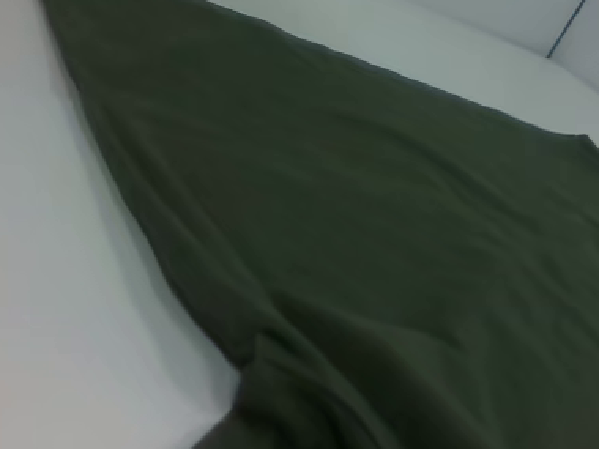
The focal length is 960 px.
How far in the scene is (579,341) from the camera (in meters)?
0.441

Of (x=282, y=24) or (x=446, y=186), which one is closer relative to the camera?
(x=446, y=186)

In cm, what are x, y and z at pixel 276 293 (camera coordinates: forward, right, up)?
(33.2, -0.8, -2.4)

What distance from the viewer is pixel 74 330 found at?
26.9 cm

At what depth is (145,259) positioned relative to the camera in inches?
12.65

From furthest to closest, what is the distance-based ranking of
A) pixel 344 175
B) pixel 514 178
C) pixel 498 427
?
pixel 514 178
pixel 344 175
pixel 498 427

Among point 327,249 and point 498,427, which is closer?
point 498,427

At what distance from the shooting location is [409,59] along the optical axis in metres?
0.843

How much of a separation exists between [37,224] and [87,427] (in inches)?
3.63

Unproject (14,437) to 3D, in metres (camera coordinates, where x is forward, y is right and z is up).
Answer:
(0.223, -0.066, -0.049)

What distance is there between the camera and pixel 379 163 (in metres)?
0.539

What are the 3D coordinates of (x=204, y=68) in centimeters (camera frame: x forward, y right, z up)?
(53.3, -5.3, 8.8)

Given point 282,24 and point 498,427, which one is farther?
point 282,24

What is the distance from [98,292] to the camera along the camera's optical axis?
11.44 inches

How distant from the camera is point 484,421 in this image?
1.086 feet

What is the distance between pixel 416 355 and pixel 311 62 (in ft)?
1.173

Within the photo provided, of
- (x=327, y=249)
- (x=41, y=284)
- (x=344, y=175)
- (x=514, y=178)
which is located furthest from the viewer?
(x=514, y=178)

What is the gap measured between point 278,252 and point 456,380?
0.082m

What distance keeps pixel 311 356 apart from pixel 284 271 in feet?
0.247

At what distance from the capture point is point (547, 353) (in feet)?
1.347

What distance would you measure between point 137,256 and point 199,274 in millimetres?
23

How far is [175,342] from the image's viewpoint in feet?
0.943

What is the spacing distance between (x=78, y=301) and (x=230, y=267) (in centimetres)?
6.7
